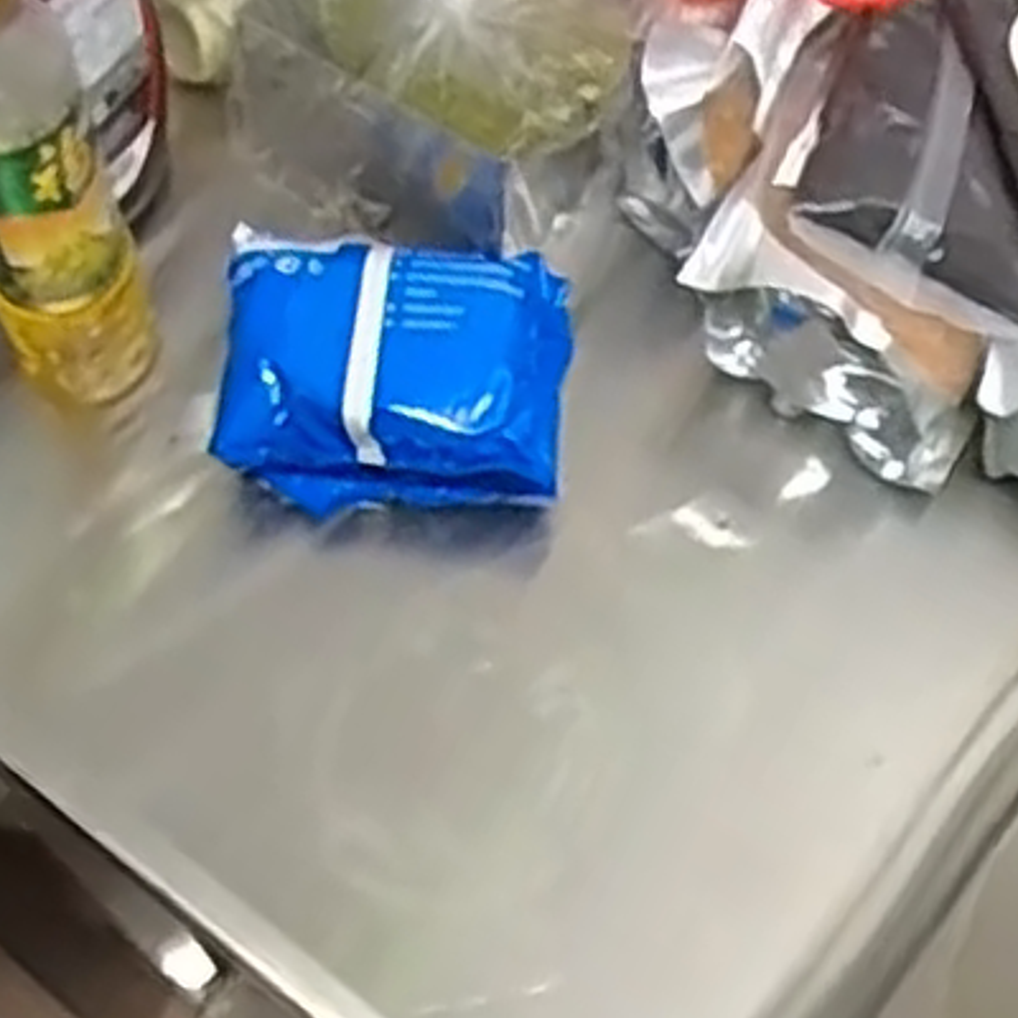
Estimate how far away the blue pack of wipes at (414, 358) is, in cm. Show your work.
Opposite edges: (220, 374), (569, 374)
True span ≈ 14.0 cm
Span in the image = 569 - 220 = 349 px
Focal length ≈ 1650 px
Distance = focal length × true span / span in the image = 1650 × 14.0 / 349 = 66.2 cm
